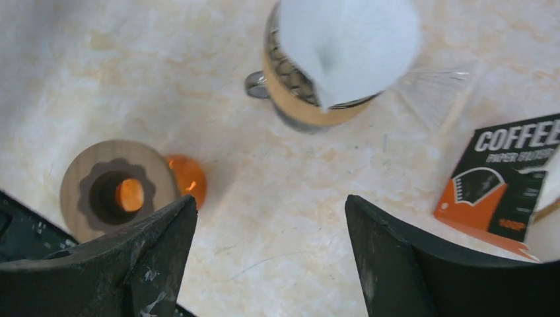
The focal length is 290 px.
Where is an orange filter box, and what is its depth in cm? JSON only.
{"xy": [487, 204], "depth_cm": 30.3}
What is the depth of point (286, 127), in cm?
38.6
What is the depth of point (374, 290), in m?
0.109
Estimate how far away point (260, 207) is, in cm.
38.3
